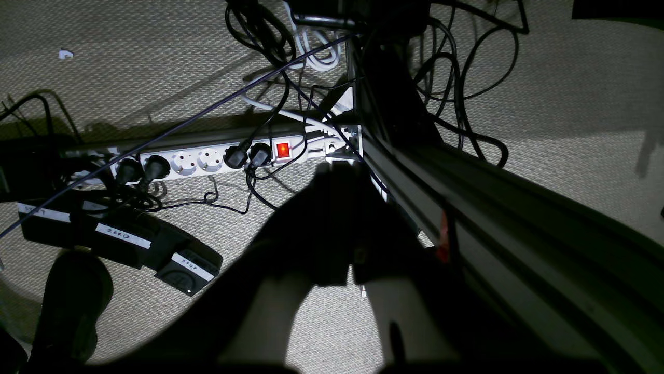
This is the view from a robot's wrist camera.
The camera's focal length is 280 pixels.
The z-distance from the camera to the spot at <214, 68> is 46.7 cm.
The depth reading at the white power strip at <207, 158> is 46.1 cm.
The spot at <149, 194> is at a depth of 49.8 cm.
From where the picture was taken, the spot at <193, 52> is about 45.6 cm away.
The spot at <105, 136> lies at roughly 49.6 cm from the camera.
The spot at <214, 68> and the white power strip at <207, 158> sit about 15.0 cm from each other.
